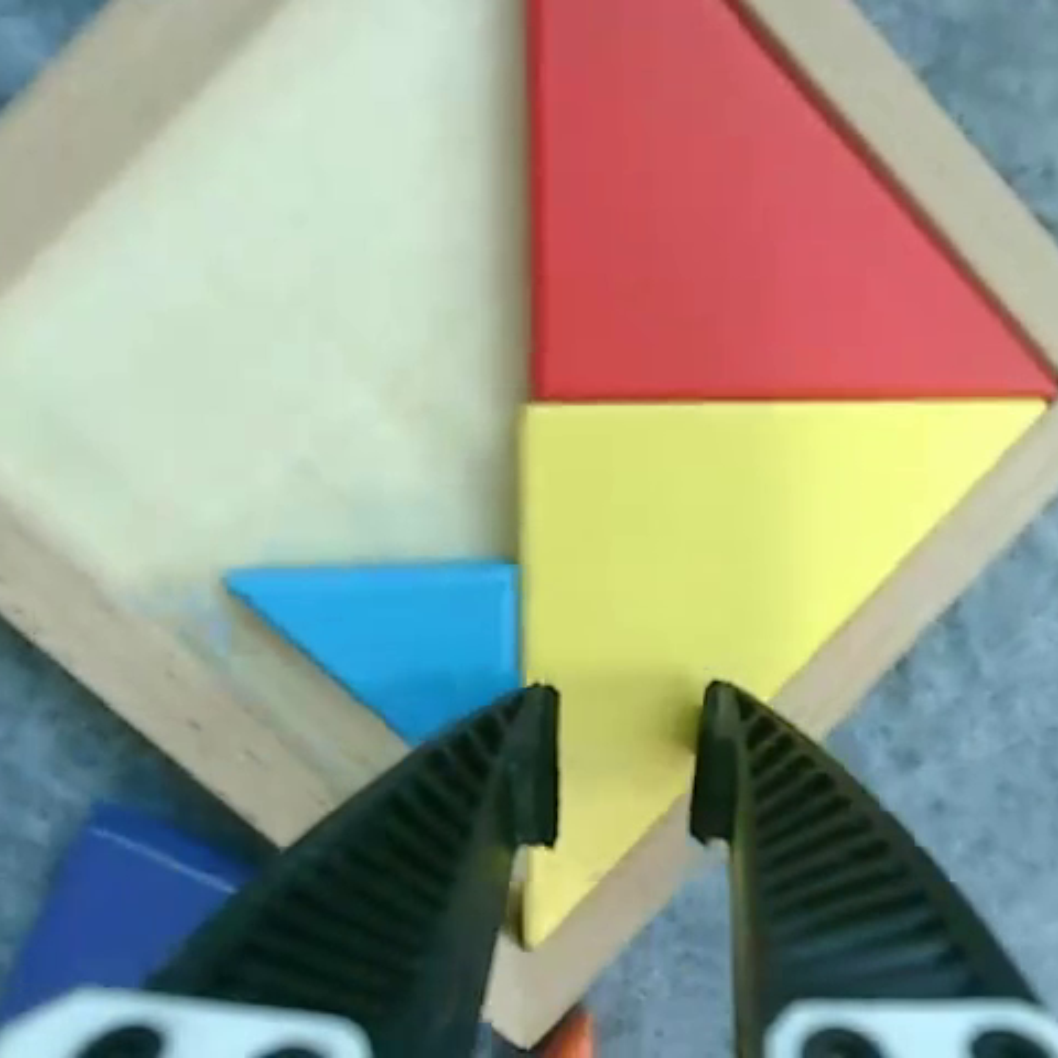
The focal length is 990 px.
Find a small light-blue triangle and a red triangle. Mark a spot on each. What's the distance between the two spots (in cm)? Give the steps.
Small light-blue triangle: at (389, 629), depth ≈ 12.3 cm
Red triangle: at (741, 245), depth ≈ 12.4 cm
Gap across the image ≈ 6.5 cm
Depth gap = 12.4 − 12.3 = 0.1 cm
Straight-line distance = √(gap across the image² + depth gap²) = √(6.5² + 0.1²) = 6.5 cm
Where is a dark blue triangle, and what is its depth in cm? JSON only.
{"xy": [102, 904], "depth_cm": 12.4}
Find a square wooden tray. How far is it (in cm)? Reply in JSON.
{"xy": [181, 355], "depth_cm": 12.1}
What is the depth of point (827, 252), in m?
0.126
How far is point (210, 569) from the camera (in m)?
0.123
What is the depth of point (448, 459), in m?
0.127
